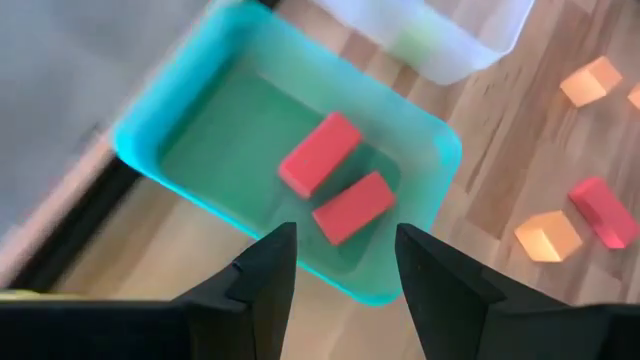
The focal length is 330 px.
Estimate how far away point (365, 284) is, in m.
0.239
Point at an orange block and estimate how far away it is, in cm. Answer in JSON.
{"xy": [547, 236], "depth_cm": 25.6}
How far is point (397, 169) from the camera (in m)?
0.274
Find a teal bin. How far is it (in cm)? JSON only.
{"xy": [250, 85], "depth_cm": 26.3}
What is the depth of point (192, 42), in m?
0.197
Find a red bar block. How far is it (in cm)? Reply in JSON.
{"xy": [365, 200], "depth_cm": 24.5}
